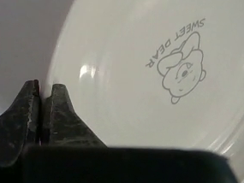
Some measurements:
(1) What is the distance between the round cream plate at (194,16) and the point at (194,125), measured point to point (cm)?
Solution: 7.1 centimeters
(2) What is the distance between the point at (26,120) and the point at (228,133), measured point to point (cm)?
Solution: 17.5 centimeters
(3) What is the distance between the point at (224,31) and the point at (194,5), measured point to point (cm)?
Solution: 3.3 centimeters
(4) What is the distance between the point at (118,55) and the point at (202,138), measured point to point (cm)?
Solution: 9.6 centimeters
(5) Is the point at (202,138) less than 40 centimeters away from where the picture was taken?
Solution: yes
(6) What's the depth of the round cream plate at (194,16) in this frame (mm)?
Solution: 186 millimeters
